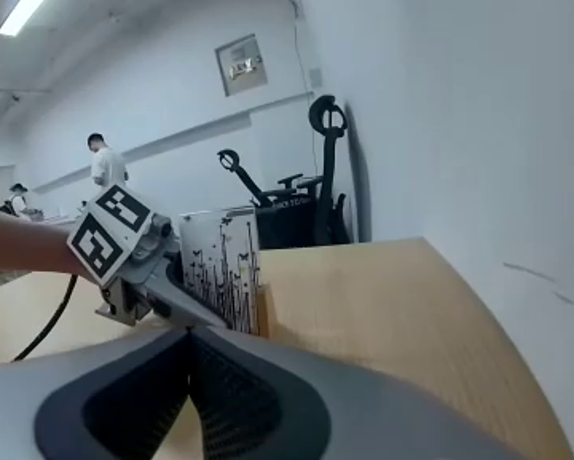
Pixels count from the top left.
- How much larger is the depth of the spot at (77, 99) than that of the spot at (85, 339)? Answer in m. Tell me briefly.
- Measured from the camera, the spot at (77, 99) sits behind the spot at (85, 339) by 2.0 m.
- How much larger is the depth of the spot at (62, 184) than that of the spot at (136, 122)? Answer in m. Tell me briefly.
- Measured from the camera, the spot at (62, 184) sits behind the spot at (136, 122) by 0.5 m.
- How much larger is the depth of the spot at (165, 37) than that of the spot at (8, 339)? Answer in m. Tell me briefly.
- Measured from the camera, the spot at (165, 37) sits behind the spot at (8, 339) by 1.8 m.
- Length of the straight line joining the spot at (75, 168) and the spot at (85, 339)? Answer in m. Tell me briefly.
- As the crow flies, the spot at (75, 168) to the spot at (85, 339) is 3.9 m.
